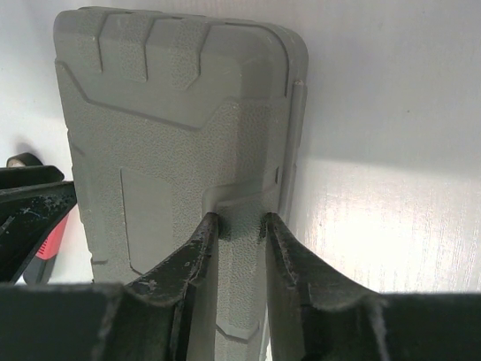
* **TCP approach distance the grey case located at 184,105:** 2.6 cm
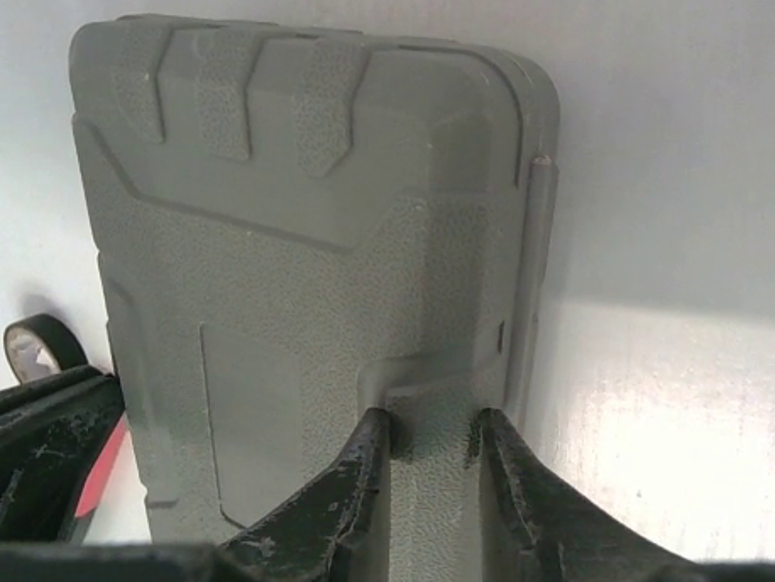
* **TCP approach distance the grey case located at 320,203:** 2.8 cm
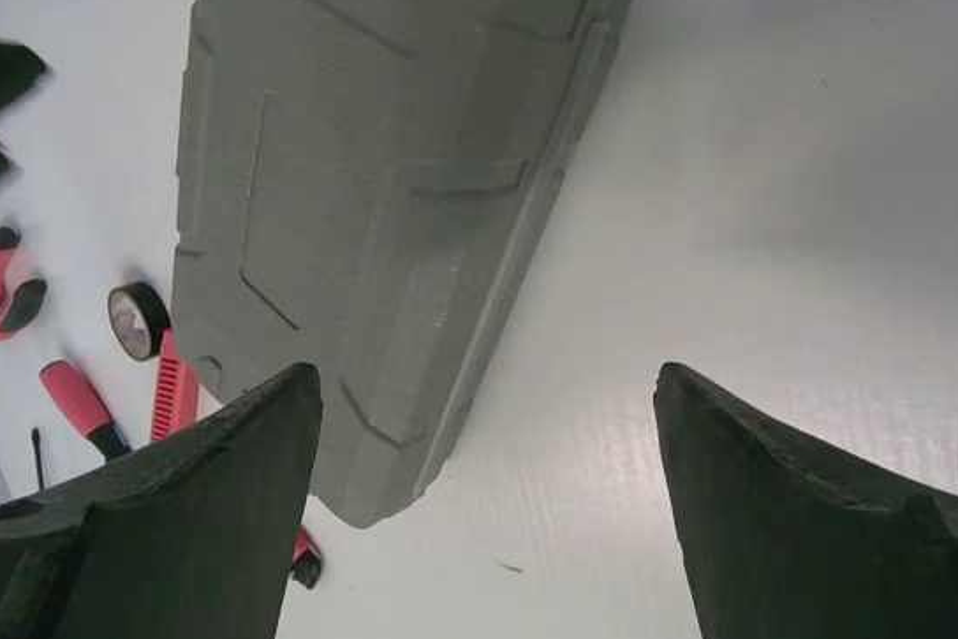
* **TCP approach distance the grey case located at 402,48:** 6.4 cm
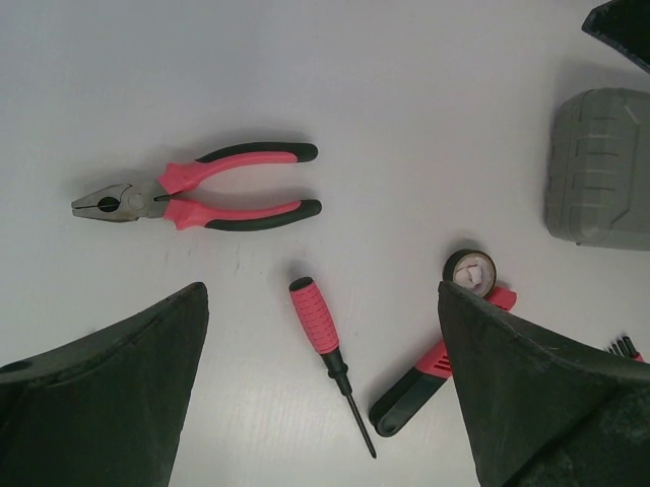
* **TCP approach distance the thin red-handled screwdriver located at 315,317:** 5.9 cm
